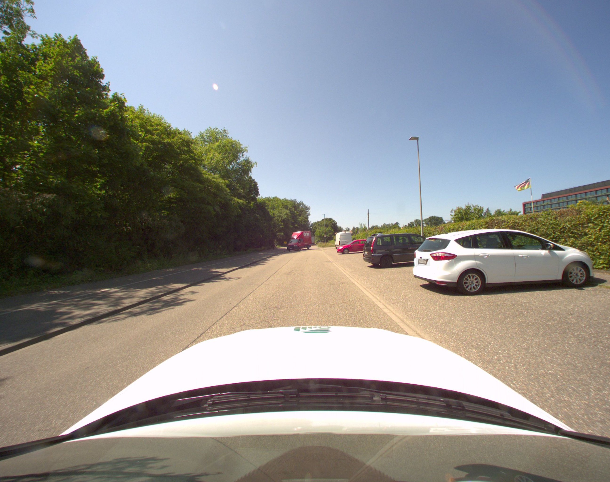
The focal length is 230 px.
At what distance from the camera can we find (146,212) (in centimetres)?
1423

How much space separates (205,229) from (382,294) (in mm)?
21119

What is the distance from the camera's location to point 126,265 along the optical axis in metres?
12.9

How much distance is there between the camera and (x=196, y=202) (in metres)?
19.9

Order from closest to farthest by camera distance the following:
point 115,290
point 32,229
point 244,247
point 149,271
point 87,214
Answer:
point 115,290 < point 32,229 < point 87,214 < point 149,271 < point 244,247

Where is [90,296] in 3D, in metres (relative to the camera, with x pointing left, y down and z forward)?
(6.95, 1.79, 7.24)

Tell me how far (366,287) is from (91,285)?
424 inches

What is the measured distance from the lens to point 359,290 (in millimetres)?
7058

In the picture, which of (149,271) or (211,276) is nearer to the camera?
(211,276)

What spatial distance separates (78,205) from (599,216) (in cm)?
1913

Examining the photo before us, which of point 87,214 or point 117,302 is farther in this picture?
point 87,214

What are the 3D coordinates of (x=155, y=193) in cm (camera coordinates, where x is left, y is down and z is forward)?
(888, -263, 1319)

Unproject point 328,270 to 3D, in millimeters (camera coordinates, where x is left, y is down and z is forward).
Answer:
(-1008, 1618, 12015)

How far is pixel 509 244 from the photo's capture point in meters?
5.80

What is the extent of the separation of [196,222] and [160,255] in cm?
596

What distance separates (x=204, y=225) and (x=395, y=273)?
18.4 meters

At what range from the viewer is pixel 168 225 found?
15524 mm

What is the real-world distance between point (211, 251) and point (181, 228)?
5650 mm

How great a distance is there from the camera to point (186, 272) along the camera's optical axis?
13017 millimetres

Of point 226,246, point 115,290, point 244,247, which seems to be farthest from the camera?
point 244,247

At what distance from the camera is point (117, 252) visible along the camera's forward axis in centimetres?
1216

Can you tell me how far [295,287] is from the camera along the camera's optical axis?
25.1 ft

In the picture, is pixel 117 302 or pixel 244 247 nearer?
pixel 117 302
